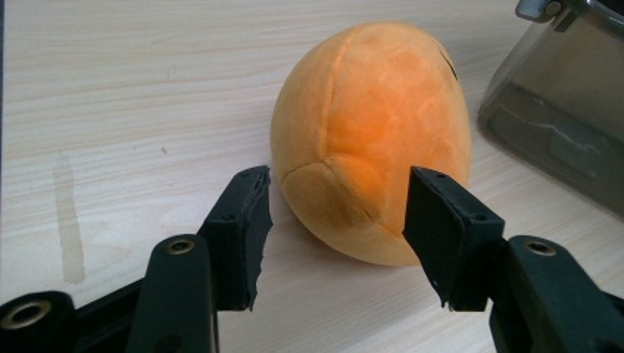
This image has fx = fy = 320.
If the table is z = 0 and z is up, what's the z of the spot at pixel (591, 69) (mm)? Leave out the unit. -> 94
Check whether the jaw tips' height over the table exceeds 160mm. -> No
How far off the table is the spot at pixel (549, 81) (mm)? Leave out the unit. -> 73
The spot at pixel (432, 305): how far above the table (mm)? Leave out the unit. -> 0
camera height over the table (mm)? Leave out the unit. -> 196
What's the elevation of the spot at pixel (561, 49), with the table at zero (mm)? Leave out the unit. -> 97
